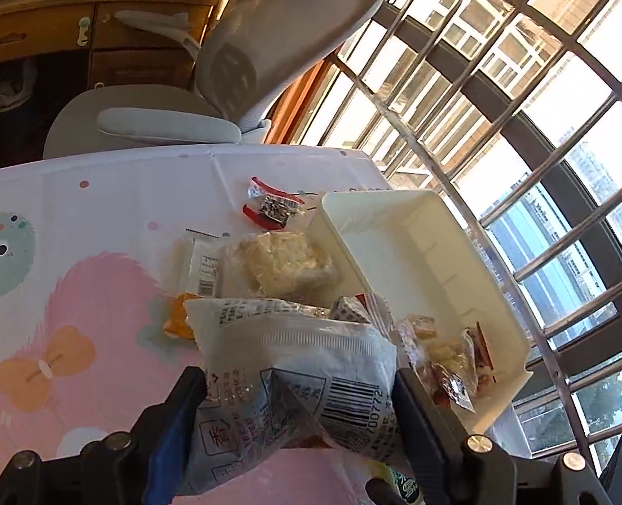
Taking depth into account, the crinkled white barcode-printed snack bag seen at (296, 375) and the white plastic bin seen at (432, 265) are 50 cm apart.
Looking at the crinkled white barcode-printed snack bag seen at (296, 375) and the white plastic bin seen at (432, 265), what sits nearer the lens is the crinkled white barcode-printed snack bag.
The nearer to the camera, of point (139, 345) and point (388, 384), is point (388, 384).
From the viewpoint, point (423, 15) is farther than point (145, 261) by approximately 27 cm.
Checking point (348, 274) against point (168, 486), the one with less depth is point (168, 486).
